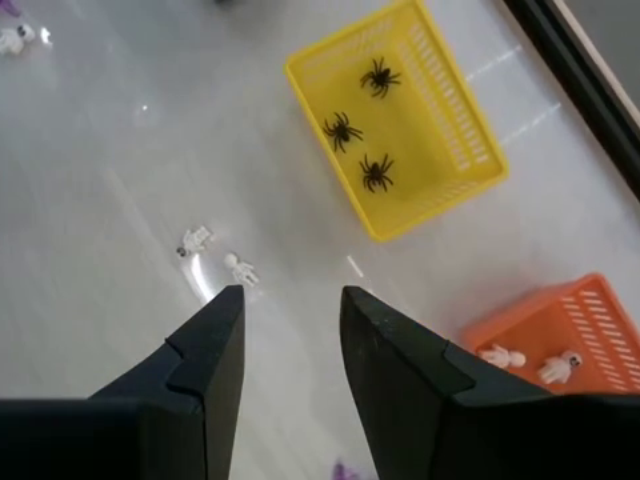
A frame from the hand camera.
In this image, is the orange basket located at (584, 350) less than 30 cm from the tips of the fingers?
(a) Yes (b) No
b
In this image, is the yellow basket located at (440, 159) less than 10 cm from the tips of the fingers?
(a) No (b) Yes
a
